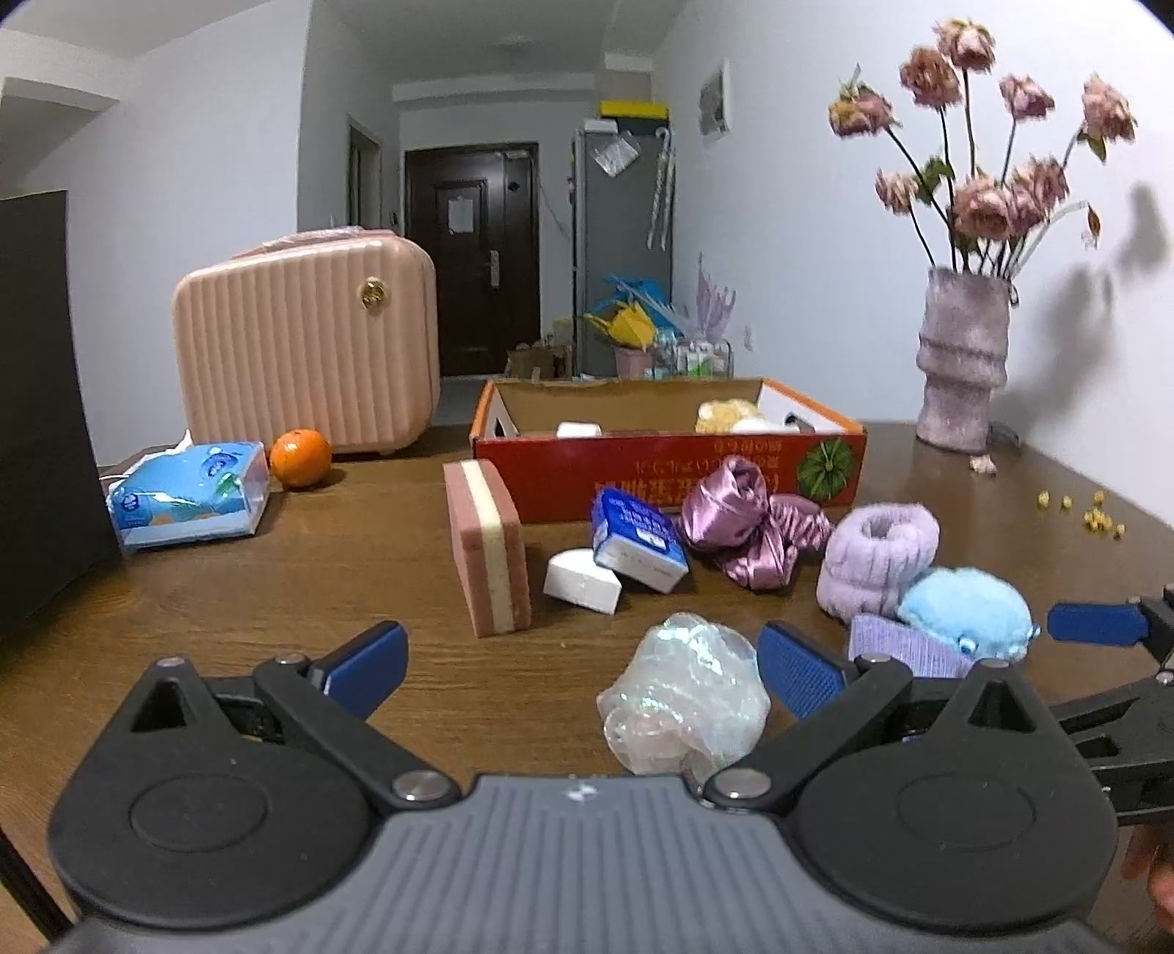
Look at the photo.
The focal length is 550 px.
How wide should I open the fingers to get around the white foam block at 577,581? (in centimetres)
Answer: 4.4 centimetres
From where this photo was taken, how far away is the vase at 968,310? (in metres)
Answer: 0.537 metres
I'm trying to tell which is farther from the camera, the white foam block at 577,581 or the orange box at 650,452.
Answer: The orange box
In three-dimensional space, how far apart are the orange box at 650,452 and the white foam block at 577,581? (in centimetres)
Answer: 13.4 centimetres
